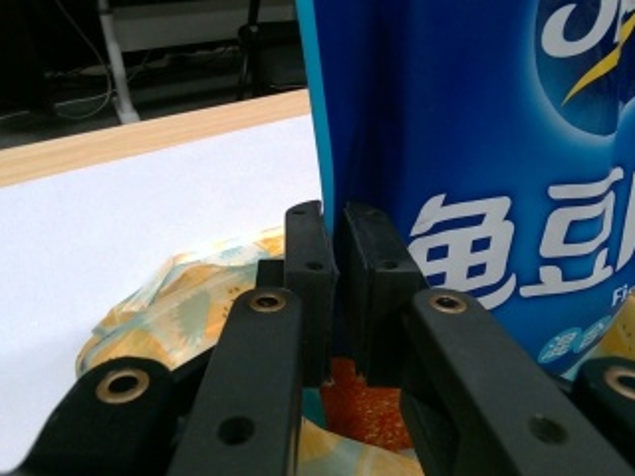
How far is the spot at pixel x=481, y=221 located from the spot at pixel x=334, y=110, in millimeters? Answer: approximately 56 millimeters
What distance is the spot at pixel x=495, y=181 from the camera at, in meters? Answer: approximately 0.115 meters
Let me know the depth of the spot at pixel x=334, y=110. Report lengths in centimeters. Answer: approximately 9.6 centimeters
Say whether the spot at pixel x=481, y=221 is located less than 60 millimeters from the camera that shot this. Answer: nope
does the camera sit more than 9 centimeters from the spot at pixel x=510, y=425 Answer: nope
